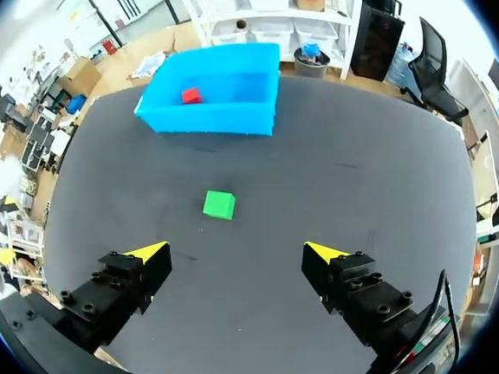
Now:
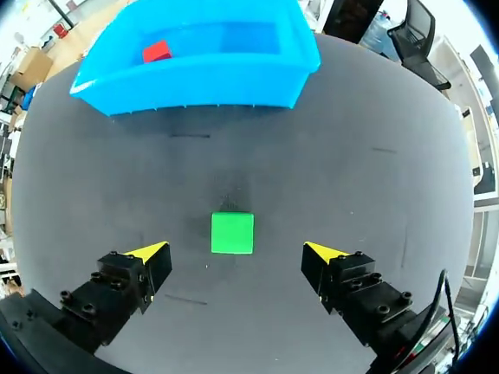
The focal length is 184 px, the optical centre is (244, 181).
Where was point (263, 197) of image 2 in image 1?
[244, 190]
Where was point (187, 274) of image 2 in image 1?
[189, 235]
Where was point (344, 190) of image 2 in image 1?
[303, 191]
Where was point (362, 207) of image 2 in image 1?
[319, 205]
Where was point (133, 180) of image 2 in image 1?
[168, 174]
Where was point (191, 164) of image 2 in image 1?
[205, 167]
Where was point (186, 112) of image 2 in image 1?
[207, 137]
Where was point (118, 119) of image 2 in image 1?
[162, 136]
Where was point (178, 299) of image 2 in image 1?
[178, 253]
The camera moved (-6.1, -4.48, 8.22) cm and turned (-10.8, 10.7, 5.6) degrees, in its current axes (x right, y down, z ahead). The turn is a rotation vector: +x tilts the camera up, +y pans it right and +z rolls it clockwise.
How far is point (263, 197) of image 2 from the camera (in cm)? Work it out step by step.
In image 1: (244, 190)
Lens distortion: small
Corrected for the turn = (244, 190) rotated by (10.8, -10.7, -5.6) degrees = (208, 157)
Shift in x = 208 − 263 = -55 px
Pixels from centre = 208 − 244 = -36 px
Depth = (focal length × move right − pixels from centre × move ahead) / shift = (184 × (-6.1) − (-36) × 8.22) / (-55) = (-1122.4 − (-295.92)) / (-55) = -826.48 / (-55) = 15.0 cm
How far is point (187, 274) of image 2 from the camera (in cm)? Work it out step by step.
In image 1: (189, 235)
Lens distortion: too large to triangulate
Estimated depth ≈ 14.3 cm
